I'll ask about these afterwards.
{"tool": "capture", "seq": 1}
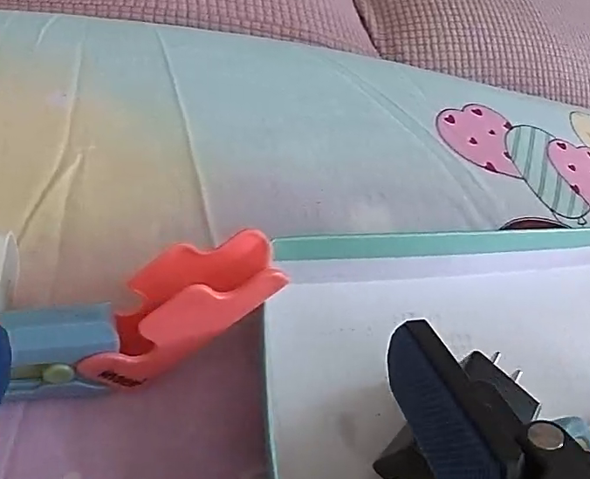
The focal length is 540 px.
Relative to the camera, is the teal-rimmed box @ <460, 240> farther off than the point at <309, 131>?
No
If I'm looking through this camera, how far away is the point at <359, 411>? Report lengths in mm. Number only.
191
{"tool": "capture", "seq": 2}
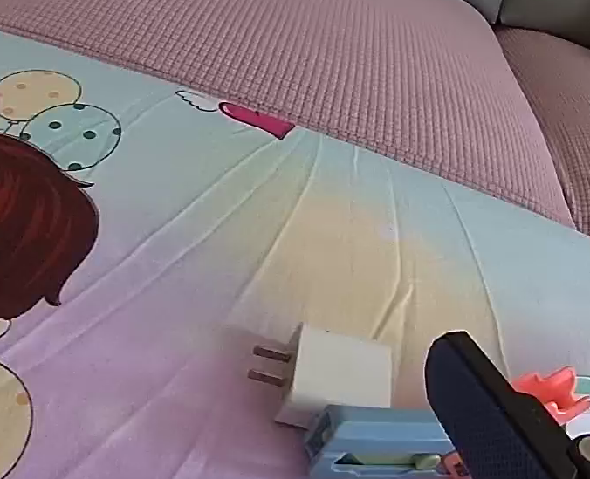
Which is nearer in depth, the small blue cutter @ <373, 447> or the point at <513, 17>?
small blue cutter @ <373, 447>
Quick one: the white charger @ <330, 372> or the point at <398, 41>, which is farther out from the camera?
point at <398, 41>
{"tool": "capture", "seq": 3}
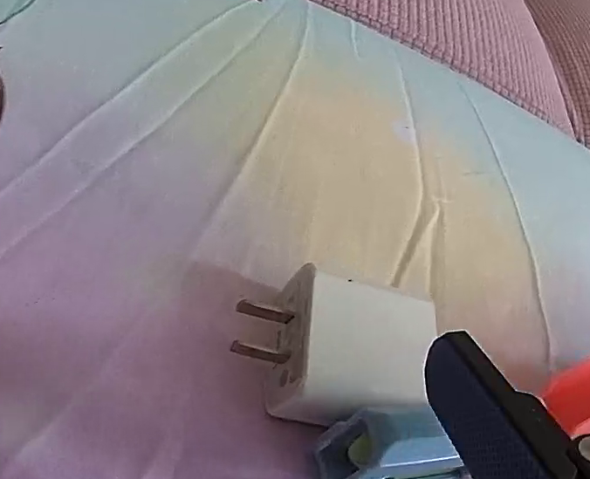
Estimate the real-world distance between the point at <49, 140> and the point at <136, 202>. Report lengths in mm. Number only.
34
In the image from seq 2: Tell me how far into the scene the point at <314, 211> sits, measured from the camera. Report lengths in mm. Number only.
299
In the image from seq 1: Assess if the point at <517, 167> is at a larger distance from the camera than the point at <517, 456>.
Yes
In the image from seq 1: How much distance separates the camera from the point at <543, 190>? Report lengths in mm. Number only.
288
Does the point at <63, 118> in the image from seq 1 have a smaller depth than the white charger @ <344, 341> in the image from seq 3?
No
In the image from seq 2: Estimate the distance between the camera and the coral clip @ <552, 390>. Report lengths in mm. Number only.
209
